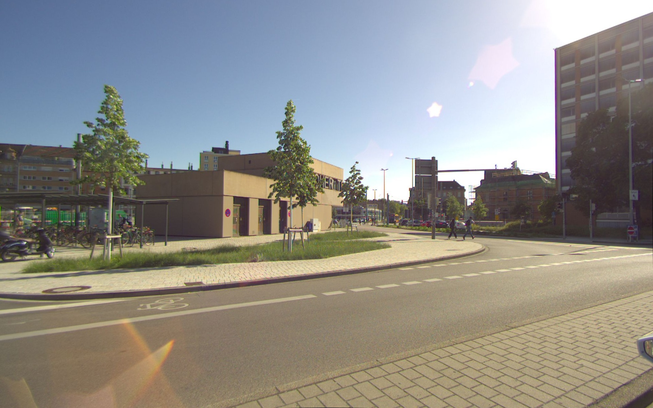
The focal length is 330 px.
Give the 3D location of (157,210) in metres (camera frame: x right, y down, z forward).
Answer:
(-13.20, 0.31, 25.75)

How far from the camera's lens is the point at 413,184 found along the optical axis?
86.7 ft

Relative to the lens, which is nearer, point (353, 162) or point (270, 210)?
point (353, 162)

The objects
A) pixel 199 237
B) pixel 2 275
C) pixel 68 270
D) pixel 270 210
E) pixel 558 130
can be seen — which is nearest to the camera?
pixel 2 275

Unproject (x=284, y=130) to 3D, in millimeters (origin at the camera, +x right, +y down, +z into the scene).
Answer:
(-1848, -3018, 13764)

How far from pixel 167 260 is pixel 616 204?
5824 centimetres

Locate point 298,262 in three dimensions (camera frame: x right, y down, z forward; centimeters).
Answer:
(-94, 166, 1024)

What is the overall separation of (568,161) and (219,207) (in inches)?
1882

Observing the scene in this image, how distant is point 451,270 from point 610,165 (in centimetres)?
4591

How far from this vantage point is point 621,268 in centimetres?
912

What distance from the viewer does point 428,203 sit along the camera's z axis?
1043 inches

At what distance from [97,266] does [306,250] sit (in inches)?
261

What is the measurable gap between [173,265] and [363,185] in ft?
61.5

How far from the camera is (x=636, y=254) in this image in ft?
43.6

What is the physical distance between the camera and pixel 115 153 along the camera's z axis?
36.8 ft

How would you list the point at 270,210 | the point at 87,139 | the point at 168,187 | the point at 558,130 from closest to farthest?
the point at 87,139
the point at 168,187
the point at 270,210
the point at 558,130

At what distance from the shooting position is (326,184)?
3896 centimetres

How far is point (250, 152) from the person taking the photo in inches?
1317

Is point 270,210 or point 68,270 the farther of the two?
point 270,210

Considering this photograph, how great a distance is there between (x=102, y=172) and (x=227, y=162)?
77.6 ft

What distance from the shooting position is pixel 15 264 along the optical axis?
1104 cm

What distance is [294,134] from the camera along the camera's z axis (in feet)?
44.7

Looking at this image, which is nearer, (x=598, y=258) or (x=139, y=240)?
(x=598, y=258)
